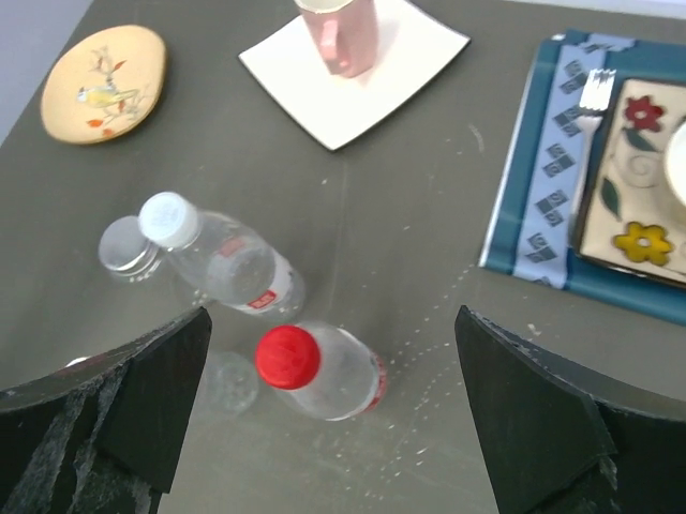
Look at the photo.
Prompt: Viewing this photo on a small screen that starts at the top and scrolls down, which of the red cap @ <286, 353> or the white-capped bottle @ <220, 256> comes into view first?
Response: the white-capped bottle

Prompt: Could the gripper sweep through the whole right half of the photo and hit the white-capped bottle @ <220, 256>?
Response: no

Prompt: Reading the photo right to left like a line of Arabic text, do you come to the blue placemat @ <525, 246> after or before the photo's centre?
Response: before

